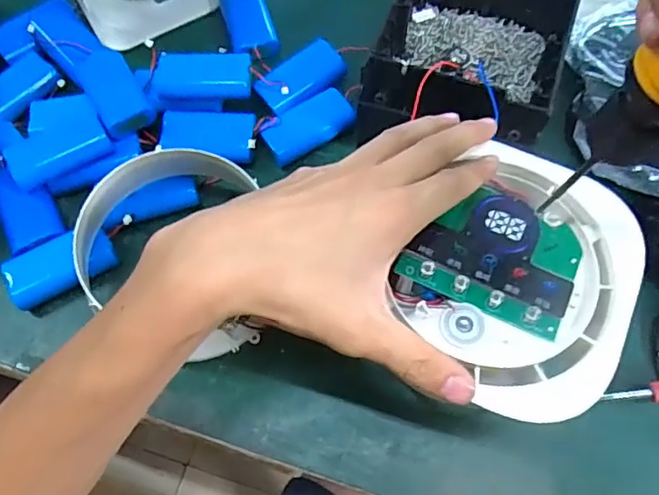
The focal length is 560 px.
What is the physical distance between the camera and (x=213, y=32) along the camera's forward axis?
1.557ft

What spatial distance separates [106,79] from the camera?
41.2cm

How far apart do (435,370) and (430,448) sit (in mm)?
106

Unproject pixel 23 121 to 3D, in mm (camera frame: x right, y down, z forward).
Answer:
(-227, -93, 417)

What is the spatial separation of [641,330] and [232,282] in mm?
266

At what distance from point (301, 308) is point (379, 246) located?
1.71 inches

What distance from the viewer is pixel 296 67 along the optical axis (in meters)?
0.422

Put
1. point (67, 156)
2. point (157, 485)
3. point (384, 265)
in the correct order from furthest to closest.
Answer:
point (157, 485), point (67, 156), point (384, 265)

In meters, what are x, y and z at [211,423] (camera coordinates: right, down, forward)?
(-0.071, 0.105, 0.337)

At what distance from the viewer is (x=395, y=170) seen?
10.53 inches

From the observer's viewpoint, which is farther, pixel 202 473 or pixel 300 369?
pixel 202 473

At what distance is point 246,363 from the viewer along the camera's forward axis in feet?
1.155

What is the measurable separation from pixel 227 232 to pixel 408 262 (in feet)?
0.320

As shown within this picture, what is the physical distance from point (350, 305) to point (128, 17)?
0.355 meters

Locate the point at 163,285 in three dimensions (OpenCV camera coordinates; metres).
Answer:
(-0.066, 0.015, 0.223)

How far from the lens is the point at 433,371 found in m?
0.243

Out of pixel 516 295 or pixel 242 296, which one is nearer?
pixel 242 296

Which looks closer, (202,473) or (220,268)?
(220,268)

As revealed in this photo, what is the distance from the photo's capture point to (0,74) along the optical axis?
16.89 inches

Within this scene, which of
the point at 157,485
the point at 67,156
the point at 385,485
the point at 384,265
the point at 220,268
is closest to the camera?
the point at 220,268

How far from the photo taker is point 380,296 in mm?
250

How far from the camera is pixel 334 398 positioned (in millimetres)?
342

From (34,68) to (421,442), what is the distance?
0.391 metres
